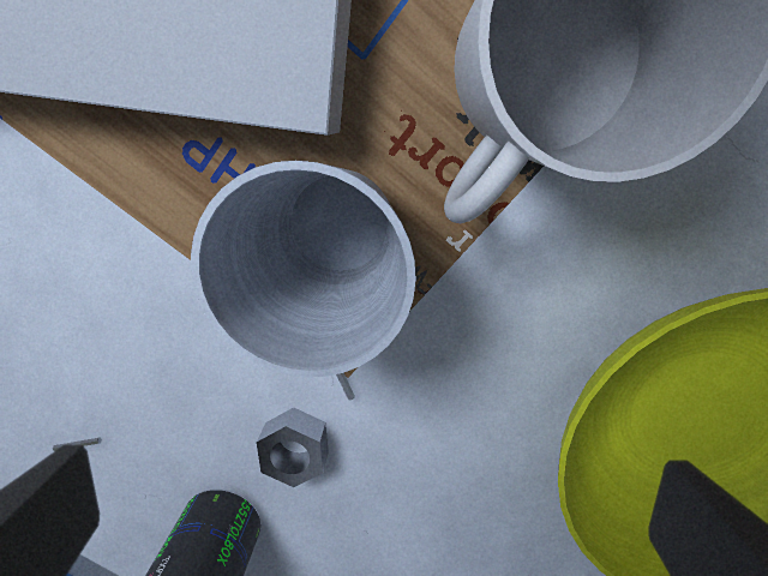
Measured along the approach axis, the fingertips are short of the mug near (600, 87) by 183 mm.
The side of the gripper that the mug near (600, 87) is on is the right.
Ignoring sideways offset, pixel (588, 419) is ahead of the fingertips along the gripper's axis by 169 mm.
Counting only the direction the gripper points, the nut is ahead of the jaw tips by 188 mm.
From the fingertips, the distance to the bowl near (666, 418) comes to 267 mm.
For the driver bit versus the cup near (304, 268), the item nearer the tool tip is the cup.
